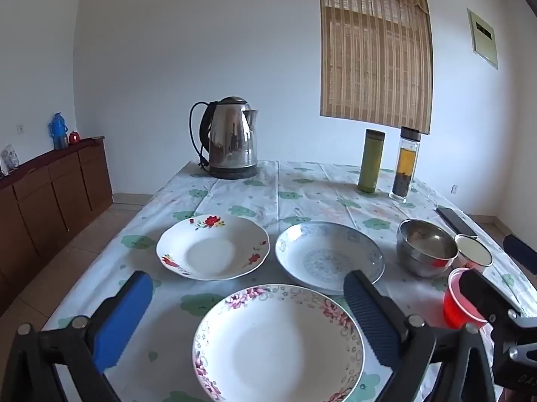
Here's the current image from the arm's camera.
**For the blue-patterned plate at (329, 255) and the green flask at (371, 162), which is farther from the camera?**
green flask

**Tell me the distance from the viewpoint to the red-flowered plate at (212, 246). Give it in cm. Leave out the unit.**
38.7

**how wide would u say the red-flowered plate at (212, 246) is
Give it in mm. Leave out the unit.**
179

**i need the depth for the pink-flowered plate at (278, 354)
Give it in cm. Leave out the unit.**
21.0

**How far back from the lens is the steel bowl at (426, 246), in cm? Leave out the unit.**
32.5

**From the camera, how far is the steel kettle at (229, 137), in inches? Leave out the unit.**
26.6

